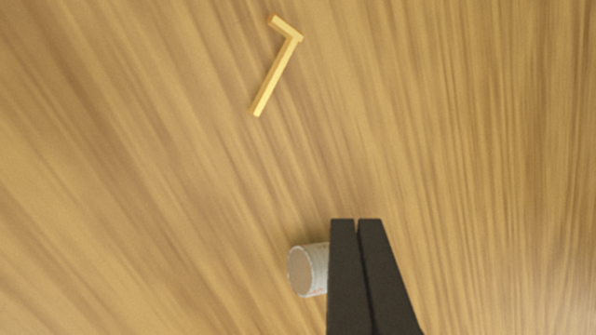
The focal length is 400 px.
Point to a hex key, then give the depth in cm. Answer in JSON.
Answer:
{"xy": [278, 62], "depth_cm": 21.7}

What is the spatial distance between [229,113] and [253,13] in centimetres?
5.4

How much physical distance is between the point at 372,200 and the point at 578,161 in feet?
0.967

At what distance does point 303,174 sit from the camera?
0.257 meters

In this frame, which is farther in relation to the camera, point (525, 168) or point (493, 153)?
point (525, 168)

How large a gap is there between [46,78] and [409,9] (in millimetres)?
210

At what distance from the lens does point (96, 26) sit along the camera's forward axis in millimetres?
175

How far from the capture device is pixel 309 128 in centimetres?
24.8

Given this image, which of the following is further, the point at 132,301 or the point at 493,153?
the point at 493,153

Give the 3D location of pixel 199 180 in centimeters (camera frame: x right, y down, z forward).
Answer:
(-5.5, 0.8, 22.2)

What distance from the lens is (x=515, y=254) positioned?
0.434m

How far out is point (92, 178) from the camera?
194mm

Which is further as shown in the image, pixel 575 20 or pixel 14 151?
pixel 575 20

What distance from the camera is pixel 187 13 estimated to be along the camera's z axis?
19.2 centimetres

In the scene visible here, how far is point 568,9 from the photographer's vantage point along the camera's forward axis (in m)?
0.343

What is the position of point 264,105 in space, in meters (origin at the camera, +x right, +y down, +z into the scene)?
(-0.019, -0.035, 0.228)

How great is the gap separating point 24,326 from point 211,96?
0.489 ft

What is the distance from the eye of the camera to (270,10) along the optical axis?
0.695ft
